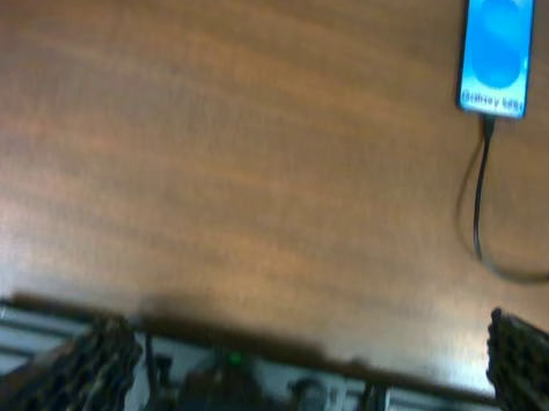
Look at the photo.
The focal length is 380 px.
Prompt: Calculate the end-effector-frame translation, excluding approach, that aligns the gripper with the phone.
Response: 18.9 centimetres right, 6.5 centimetres up

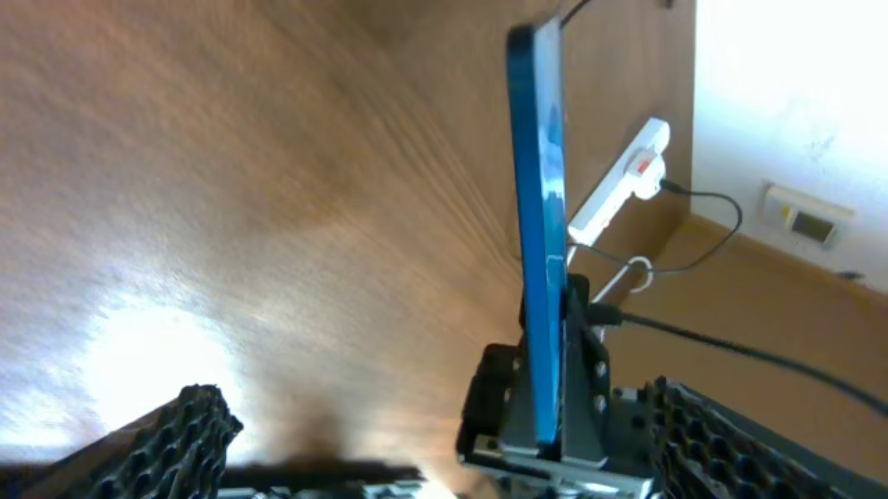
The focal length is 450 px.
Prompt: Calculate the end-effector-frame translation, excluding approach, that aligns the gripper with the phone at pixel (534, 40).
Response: 2.3 centimetres right, 7.0 centimetres up

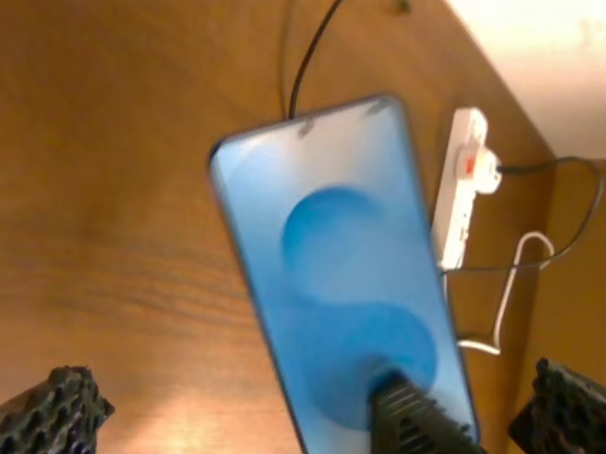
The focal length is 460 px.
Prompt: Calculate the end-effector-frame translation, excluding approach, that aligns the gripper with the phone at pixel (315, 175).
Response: 0.2 centimetres left, 1.4 centimetres up

